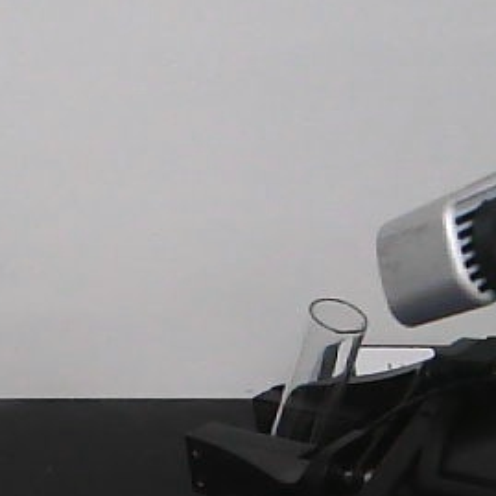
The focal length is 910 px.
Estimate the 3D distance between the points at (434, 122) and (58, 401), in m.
0.486
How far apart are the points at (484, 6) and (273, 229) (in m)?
0.282
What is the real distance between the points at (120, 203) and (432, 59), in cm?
32.9
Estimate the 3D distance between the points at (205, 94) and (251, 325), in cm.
25.1
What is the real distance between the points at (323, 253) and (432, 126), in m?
0.162
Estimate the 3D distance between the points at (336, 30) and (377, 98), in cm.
7.6
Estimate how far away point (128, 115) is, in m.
0.877
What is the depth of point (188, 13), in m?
0.835
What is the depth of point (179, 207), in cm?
91.9
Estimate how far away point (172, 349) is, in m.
0.985
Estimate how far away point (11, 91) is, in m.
0.865
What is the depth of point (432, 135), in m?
0.888
